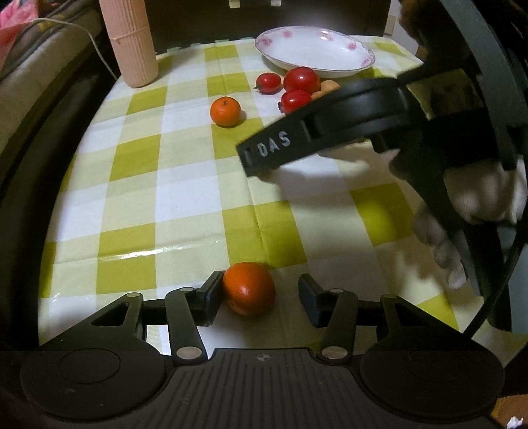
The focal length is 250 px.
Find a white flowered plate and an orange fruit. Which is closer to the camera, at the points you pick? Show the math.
White flowered plate: pixel (334, 54), depth: about 31.8 cm
Orange fruit: pixel (248, 283), depth: about 13.8 cm
Compare the depths: 13.8 < 31.8
Closer: orange fruit
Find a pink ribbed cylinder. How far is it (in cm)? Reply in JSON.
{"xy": [144, 64], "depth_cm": 26.0}
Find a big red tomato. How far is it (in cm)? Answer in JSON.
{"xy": [301, 78], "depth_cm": 23.8}
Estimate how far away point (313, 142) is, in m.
0.088
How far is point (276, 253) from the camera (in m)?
0.175
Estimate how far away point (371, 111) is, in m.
0.071
